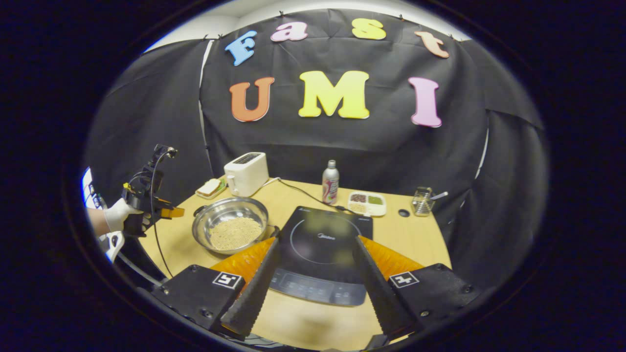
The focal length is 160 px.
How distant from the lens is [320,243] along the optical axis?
1.345 feet

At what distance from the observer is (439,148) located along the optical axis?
631mm

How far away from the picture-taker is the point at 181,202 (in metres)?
0.746

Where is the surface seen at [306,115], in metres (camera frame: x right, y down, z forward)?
(-0.040, -0.388, 0.778)

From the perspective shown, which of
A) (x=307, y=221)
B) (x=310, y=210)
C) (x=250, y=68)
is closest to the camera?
(x=307, y=221)

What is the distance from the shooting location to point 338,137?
2.570 ft

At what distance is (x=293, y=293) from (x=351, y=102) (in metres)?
0.879

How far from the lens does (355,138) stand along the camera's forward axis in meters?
0.760

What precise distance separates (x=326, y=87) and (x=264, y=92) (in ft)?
1.205

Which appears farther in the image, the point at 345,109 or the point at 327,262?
the point at 345,109

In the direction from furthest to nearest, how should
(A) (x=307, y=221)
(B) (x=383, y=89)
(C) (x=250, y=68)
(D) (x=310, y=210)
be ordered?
1. (C) (x=250, y=68)
2. (B) (x=383, y=89)
3. (D) (x=310, y=210)
4. (A) (x=307, y=221)

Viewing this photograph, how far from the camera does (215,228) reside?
44.9cm

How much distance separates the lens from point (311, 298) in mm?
246

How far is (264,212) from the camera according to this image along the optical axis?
1.535 feet

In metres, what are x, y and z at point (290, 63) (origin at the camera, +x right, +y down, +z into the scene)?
(-0.140, -0.764, 0.669)

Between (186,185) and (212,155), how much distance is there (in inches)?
13.61

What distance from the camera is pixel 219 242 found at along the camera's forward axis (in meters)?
0.393

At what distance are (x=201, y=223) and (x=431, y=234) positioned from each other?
82.0cm

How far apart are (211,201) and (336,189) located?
59.4 cm

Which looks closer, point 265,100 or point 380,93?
point 380,93

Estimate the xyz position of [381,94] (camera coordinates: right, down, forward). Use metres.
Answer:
(0.336, -0.489, 0.637)

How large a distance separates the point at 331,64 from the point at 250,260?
0.953 meters

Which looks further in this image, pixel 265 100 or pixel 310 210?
pixel 265 100
